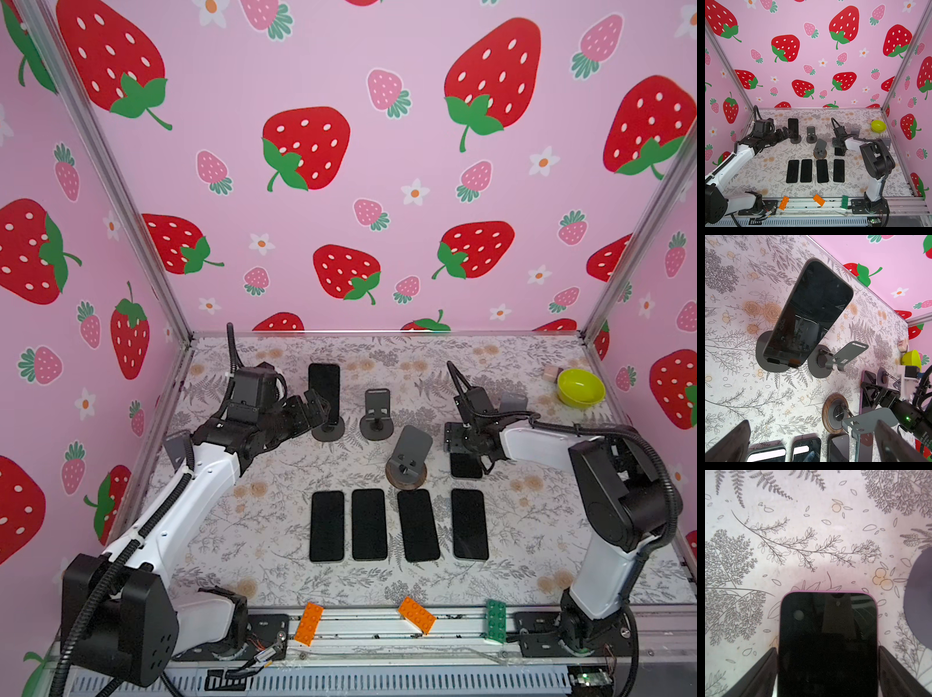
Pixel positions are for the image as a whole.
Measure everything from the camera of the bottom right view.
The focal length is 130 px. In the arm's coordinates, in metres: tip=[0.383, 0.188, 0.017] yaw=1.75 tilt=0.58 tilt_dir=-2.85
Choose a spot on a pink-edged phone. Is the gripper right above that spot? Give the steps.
Pink-edged phone: at (827, 628)
Going straight down, the gripper lands at: (825, 654)
Gap right in the image ≈ 0.002 m
Gap up in the image ≈ 0.018 m
Image right, in the arm's axes = (cos(yaw), sin(yaw)) = (cos(1.75), sin(1.75)) = (-0.178, 0.984)
Image up, in the arm's axes = (-sin(yaw), cos(yaw)) = (-0.984, -0.178)
Move = gap right * image right + gap up * image up = 0.002 * (-0.178, 0.984) + 0.018 * (-0.984, -0.178) = (-0.018, -0.001) m
Goal = tip + move = (0.383, 0.188) + (-0.018, -0.001) = (0.365, 0.187) m
Length of the move = sqrt((-0.018)^2 + (-0.001)^2) = 0.018 m
Lined up (within 0.02 m)? 0.018 < 0.02, so yes
